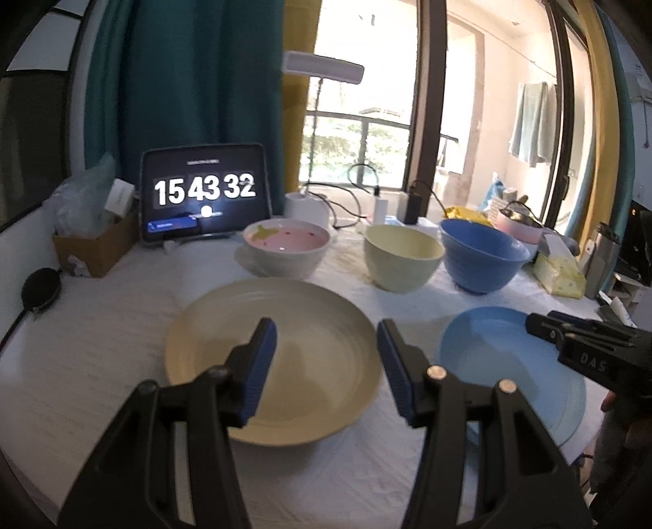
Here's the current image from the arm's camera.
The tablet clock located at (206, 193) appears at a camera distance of 40 cm.
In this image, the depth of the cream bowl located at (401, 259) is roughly 29 cm.
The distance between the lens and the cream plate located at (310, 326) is 26 cm.
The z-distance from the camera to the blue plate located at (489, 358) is 21 cm.
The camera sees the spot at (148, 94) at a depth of 31 cm.
